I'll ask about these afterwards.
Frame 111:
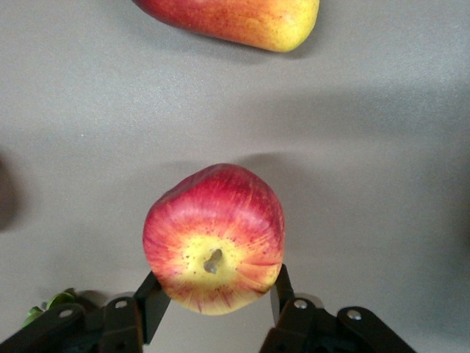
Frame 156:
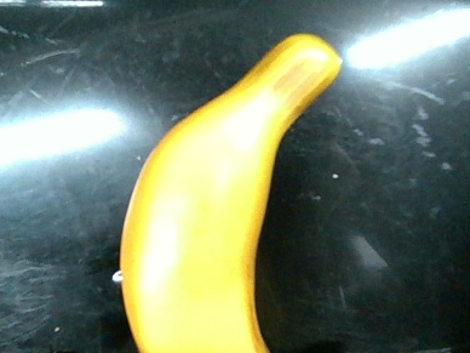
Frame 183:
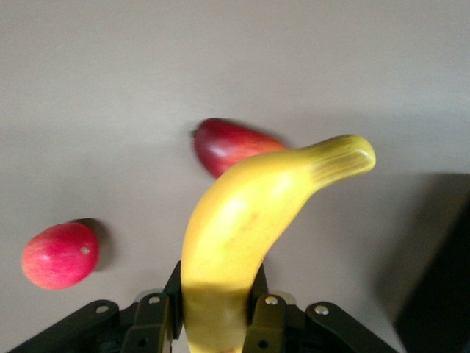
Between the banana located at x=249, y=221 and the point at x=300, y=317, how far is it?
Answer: 4.3 cm
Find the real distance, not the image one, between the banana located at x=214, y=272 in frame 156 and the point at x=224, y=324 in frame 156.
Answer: 1.4 cm
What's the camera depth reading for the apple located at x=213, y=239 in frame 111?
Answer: 11.9 cm
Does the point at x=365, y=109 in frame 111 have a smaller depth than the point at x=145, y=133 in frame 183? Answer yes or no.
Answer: yes
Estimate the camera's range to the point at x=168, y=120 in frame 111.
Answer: 20.2 cm
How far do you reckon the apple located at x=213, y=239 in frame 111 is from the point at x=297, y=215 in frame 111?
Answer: 10.9 cm
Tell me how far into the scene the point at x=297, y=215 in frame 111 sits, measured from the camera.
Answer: 21.3 cm
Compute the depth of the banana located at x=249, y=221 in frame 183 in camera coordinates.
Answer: 11.4 cm
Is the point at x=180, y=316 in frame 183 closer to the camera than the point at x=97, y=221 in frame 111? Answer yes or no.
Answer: yes
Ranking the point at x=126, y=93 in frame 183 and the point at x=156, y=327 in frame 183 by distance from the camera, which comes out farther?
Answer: the point at x=126, y=93 in frame 183
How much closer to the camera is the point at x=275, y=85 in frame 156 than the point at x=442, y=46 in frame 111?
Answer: 5.8 cm
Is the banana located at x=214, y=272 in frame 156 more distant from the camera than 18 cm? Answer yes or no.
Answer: no
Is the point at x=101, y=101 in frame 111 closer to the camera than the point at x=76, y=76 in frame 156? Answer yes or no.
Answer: no
